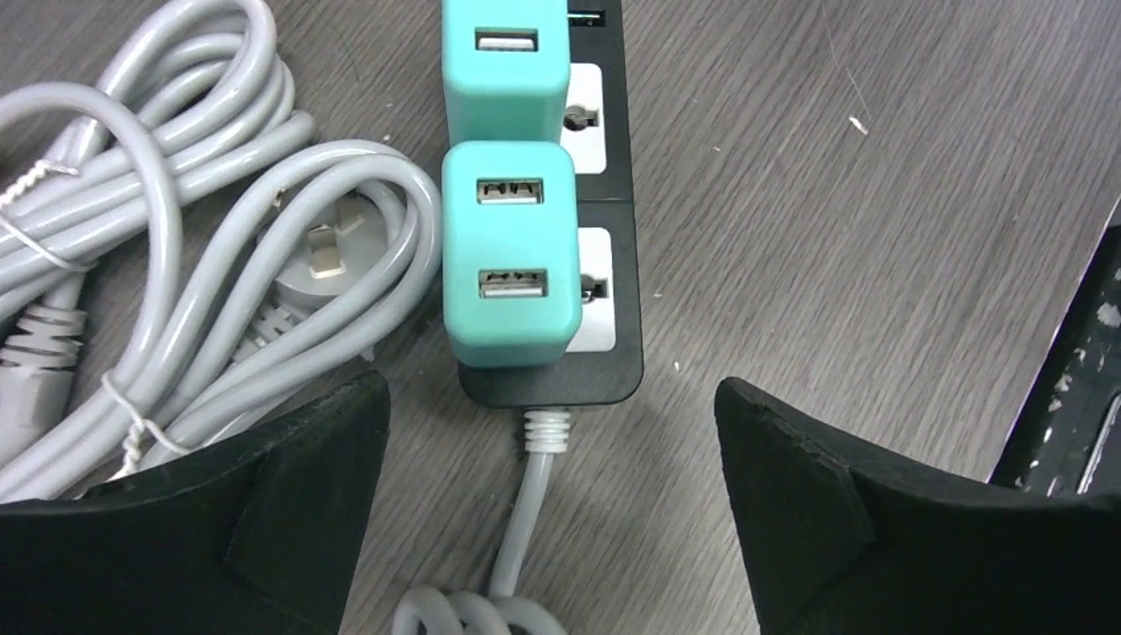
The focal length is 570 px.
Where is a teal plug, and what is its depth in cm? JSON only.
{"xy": [512, 244], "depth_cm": 10.5}
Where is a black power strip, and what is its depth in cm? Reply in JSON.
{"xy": [590, 377], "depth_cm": 14.8}
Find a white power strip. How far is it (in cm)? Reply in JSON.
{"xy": [586, 142], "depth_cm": 15.8}
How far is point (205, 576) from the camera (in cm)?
7.1
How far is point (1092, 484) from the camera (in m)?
0.187
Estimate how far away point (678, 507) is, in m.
0.174
